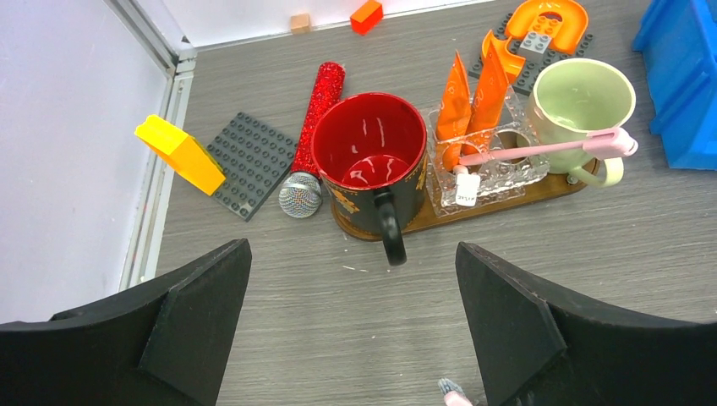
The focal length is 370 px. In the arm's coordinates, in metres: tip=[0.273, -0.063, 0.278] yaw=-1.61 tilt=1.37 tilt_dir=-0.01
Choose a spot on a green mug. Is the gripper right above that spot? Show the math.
Green mug: pixel (581, 103)
Where the gripper would land: (390, 341)
Gap right in the image ~ 0.218 m
Gap up in the image ~ 0.224 m
Image right, in the arm's axes = (cos(yaw), sin(yaw)) = (cos(-1.61), sin(-1.61)) = (-0.039, -0.999)
Image up, in the arm's axes = (-sin(yaw), cos(yaw)) = (0.999, -0.039)
Move = gap right * image right + gap up * image up = 0.218 * (-0.039, -0.999) + 0.224 * (0.999, -0.039) = (0.215, -0.227) m
Goal = tip + move = (0.273, -0.063) + (0.215, -0.227) = (0.488, -0.290) m
Length of the move = sqrt(0.215**2 + (-0.227)**2) = 0.313 m
Lined up (within 0.02 m)? 0.313 >= 0.02, so no
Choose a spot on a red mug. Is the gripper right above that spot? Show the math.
Red mug: pixel (369, 134)
Where the gripper would land: (390, 341)
Gap right in the image ~ -0.008 m
Gap up in the image ~ 0.196 m
Image right, in the arm's axes = (cos(yaw), sin(yaw)) = (cos(-1.61), sin(-1.61)) = (-0.039, -0.999)
Image up, in the arm's axes = (-sin(yaw), cos(yaw)) = (0.999, -0.039)
Move = gap right * image right + gap up * image up = -0.008 * (-0.039, -0.999) + 0.196 * (0.999, -0.039) = (0.196, 0.000) m
Goal = tip + move = (0.273, -0.063) + (0.196, 0.000) = (0.469, -0.063) m
Length of the move = sqrt(0.196**2 + 0.000**2) = 0.196 m
Lined up (within 0.02 m)? 0.196 >= 0.02, so no
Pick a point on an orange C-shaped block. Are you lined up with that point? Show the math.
Orange C-shaped block: pixel (511, 61)
Where the gripper would land: (390, 341)
Gap right in the image ~ 0.180 m
Gap up in the image ~ 0.343 m
Image right, in the arm's axes = (cos(yaw), sin(yaw)) = (cos(-1.61), sin(-1.61)) = (-0.039, -0.999)
Image up, in the arm's axes = (-sin(yaw), cos(yaw)) = (0.999, -0.039)
Move = gap right * image right + gap up * image up = 0.180 * (-0.039, -0.999) + 0.343 * (0.999, -0.039) = (0.336, -0.193) m
Goal = tip + move = (0.273, -0.063) + (0.336, -0.193) = (0.609, -0.256) m
Length of the move = sqrt(0.336**2 + (-0.193)**2) = 0.387 m
Lined up (within 0.02 m)? 0.387 >= 0.02, so no
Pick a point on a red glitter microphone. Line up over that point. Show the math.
Red glitter microphone: pixel (299, 194)
Where the gripper would land: (390, 341)
Gap right in the image ~ -0.094 m
Gap up in the image ~ 0.154 m
Image right, in the arm's axes = (cos(yaw), sin(yaw)) = (cos(-1.61), sin(-1.61)) = (-0.039, -0.999)
Image up, in the arm's axes = (-sin(yaw), cos(yaw)) = (0.999, -0.039)
Move = gap right * image right + gap up * image up = -0.094 * (-0.039, -0.999) + 0.154 * (0.999, -0.039) = (0.158, 0.088) m
Goal = tip + move = (0.273, -0.063) + (0.158, 0.088) = (0.431, 0.025) m
Length of the move = sqrt(0.158**2 + 0.088**2) = 0.181 m
Already lined up (within 0.02 m)? 0.181 >= 0.02, so no
